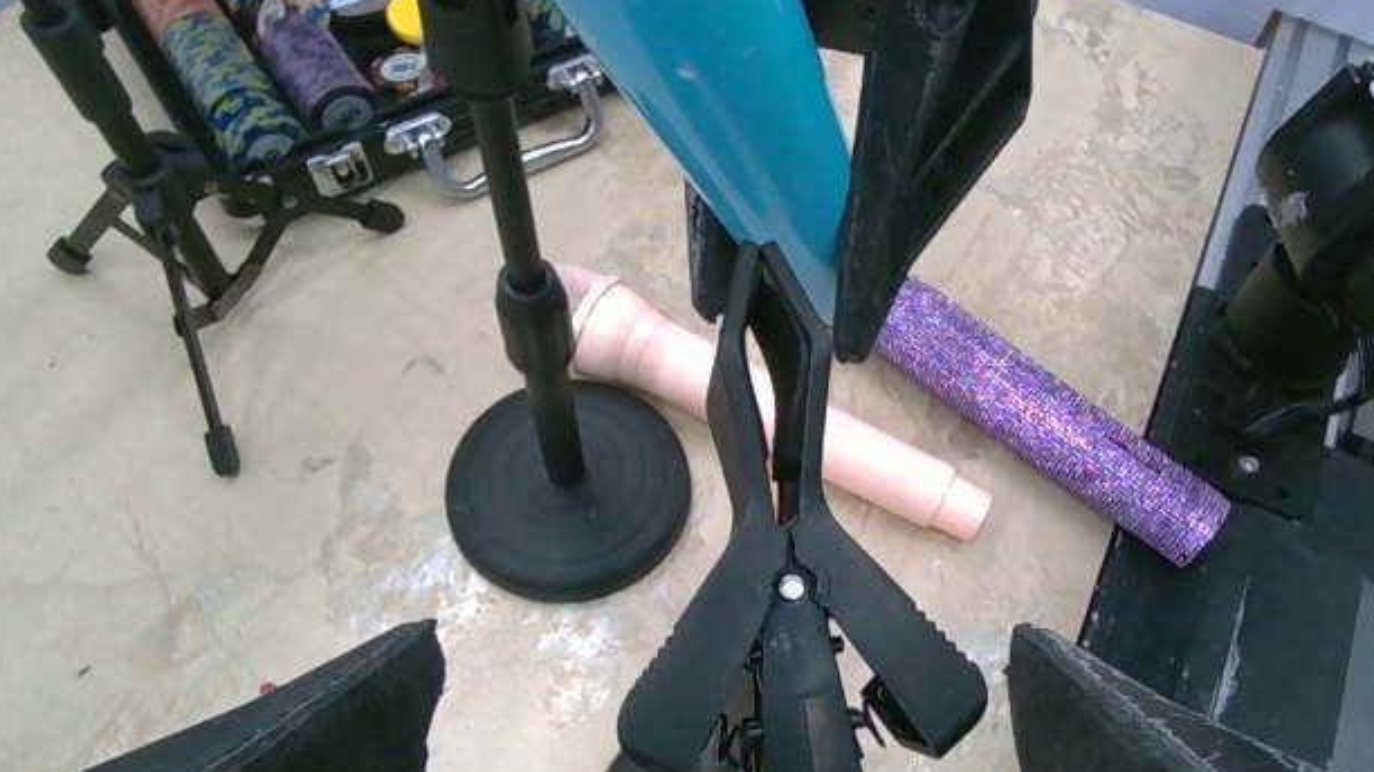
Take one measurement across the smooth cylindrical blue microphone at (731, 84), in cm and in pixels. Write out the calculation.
Physical span ≈ 3.1 cm
Edge pixels: (661, 137), (810, 26)
Span in pixels = √((810 − 661)² + (137 − 26)²) = 186 px
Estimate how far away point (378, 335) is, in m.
0.48
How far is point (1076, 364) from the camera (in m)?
0.51
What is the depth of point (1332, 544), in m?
0.46
